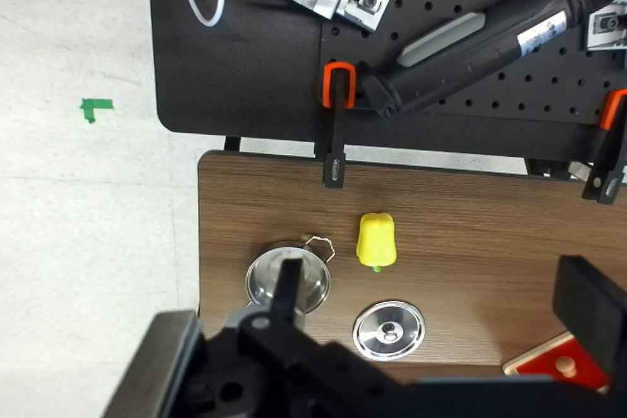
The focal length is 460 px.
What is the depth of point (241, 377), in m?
0.11
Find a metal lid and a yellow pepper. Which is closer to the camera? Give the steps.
Metal lid: pixel (389, 331), depth ≈ 65.9 cm
Yellow pepper: pixel (377, 241), depth ≈ 55.3 cm
Comparison: 55.3 < 65.9
Closer: yellow pepper
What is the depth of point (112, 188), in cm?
130.3
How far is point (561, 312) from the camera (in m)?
0.16
